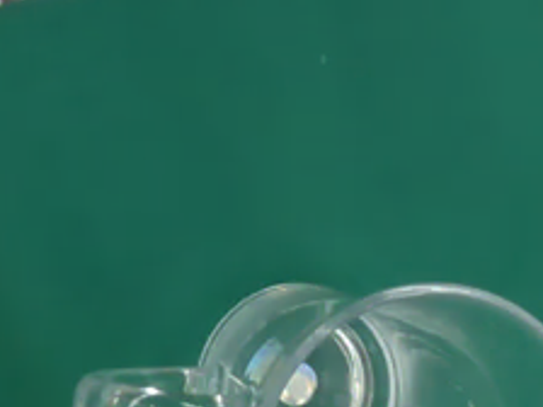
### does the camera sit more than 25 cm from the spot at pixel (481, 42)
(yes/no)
yes

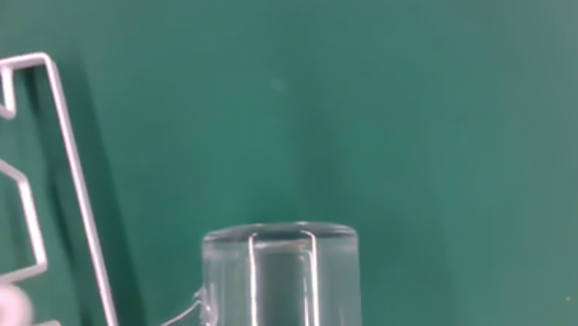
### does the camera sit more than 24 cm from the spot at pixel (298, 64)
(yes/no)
yes

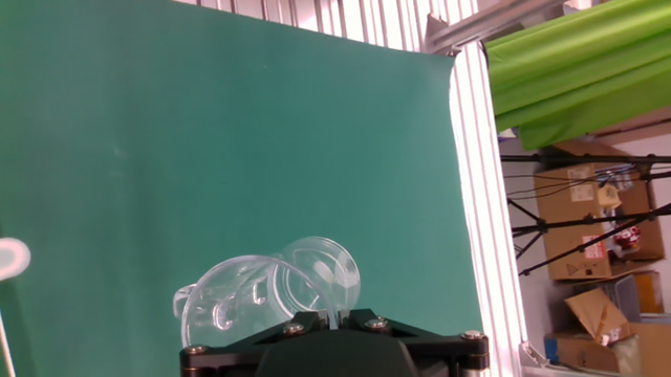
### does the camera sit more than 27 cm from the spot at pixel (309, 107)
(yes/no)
yes

